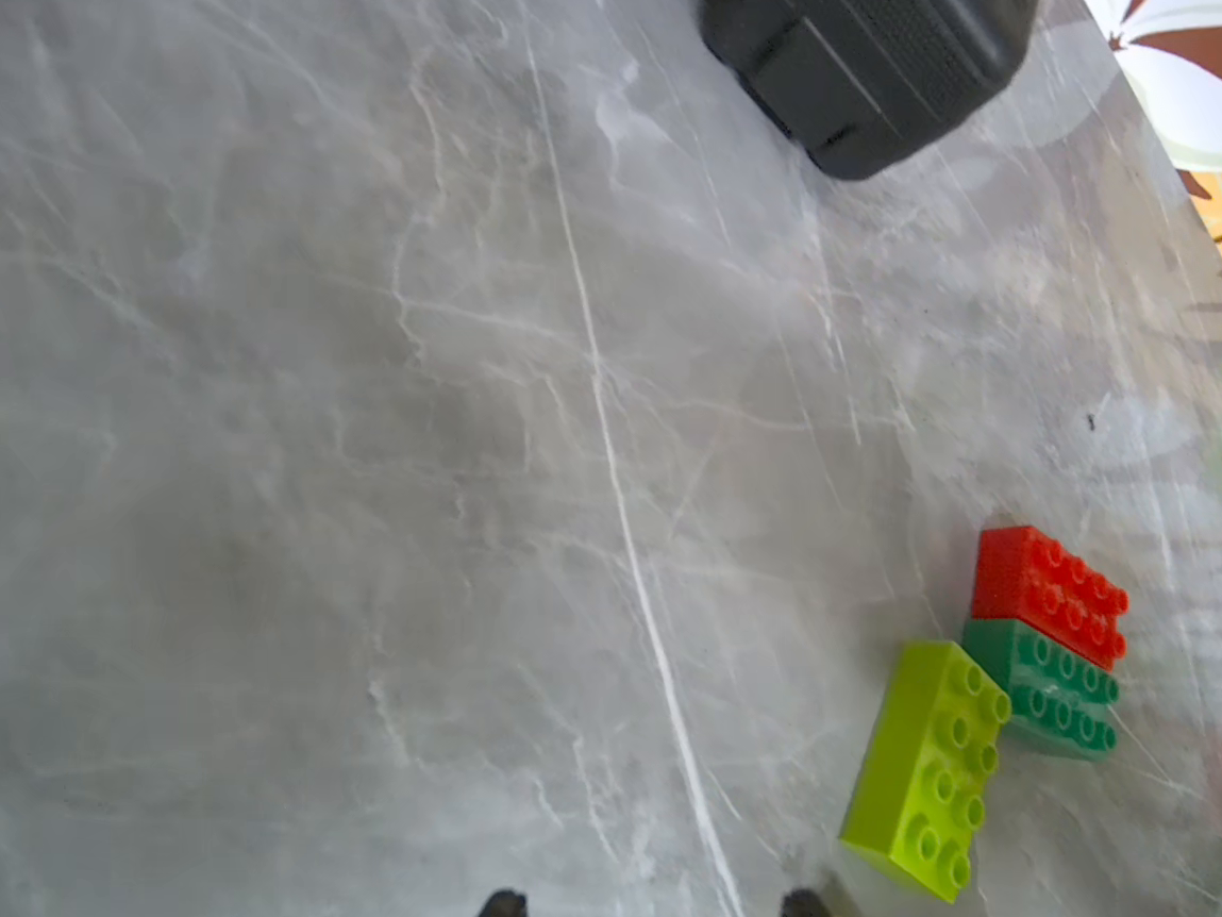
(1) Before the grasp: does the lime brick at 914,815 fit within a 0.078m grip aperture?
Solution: yep
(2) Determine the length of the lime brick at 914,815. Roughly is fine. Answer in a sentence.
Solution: At its longest, the lime brick at 914,815 measures roughly 0.06m.
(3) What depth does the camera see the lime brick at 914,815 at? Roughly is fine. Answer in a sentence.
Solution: The camera's distance to the lime brick at 914,815 comes out to 0.20m.
